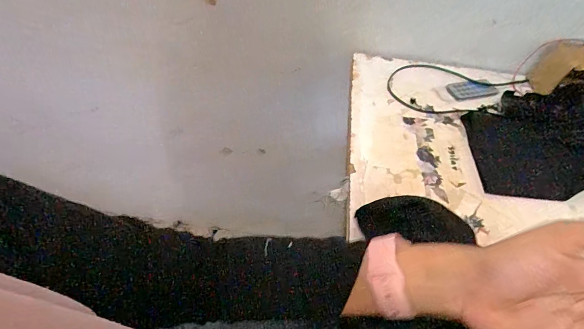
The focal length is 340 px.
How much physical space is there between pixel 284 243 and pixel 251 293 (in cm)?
6.1

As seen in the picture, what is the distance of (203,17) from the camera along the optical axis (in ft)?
1.187

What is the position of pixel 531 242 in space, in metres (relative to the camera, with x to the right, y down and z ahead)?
(0.143, 0.047, 0.202)

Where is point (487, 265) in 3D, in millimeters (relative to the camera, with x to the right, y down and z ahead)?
(124, 64, 214)

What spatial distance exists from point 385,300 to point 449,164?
0.286 meters

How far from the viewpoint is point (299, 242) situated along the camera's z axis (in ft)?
1.020

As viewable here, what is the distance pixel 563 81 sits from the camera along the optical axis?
0.521m

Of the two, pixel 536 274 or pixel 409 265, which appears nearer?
pixel 536 274

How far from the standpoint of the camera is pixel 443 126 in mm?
511

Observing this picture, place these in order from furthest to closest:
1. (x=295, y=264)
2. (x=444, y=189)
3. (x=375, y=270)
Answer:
(x=444, y=189) → (x=295, y=264) → (x=375, y=270)

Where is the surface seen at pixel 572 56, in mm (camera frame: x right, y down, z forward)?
(426, -164, 513)

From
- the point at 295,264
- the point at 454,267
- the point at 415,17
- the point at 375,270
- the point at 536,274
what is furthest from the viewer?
the point at 415,17

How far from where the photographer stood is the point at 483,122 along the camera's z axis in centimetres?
51.0

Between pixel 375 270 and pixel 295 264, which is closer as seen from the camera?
pixel 375 270

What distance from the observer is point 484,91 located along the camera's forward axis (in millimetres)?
552

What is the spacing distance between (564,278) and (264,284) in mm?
229

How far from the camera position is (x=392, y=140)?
0.488 metres

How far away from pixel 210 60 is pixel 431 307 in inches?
16.03

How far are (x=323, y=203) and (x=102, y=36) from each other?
31.8cm

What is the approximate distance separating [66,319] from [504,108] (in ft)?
1.948

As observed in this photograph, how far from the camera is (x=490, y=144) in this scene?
0.490 meters

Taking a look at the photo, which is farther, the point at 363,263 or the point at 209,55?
the point at 209,55

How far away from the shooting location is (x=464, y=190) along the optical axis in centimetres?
44.0
